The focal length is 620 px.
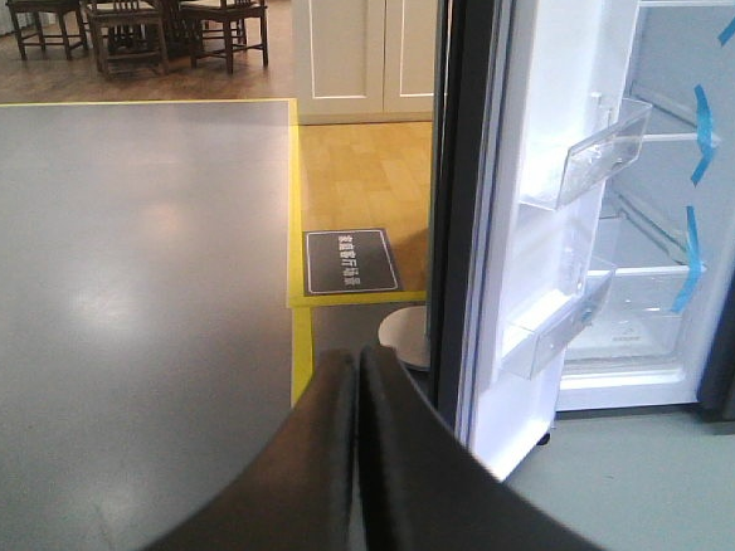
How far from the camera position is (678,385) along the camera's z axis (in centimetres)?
143.1

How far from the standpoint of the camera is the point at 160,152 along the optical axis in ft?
10.040

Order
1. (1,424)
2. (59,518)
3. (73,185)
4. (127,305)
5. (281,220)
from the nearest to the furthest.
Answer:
(59,518), (1,424), (127,305), (281,220), (73,185)

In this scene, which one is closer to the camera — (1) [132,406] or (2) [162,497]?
(2) [162,497]

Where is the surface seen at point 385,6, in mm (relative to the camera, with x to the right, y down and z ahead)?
(99, -1451, 3304)

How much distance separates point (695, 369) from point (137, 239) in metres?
1.784

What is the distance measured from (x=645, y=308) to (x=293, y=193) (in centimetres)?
158.2

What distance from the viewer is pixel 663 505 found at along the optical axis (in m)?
1.237

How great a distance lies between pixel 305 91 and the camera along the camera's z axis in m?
3.465

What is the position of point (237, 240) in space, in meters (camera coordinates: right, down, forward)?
(-0.467, -0.124, 2.218)

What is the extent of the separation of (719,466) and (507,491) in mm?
1477

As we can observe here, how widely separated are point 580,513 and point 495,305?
58.0cm

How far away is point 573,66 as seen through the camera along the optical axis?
2.835 feet

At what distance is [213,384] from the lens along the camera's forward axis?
1.543 m

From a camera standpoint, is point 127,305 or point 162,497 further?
point 127,305

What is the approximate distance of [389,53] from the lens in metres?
3.443

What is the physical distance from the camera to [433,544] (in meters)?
0.062
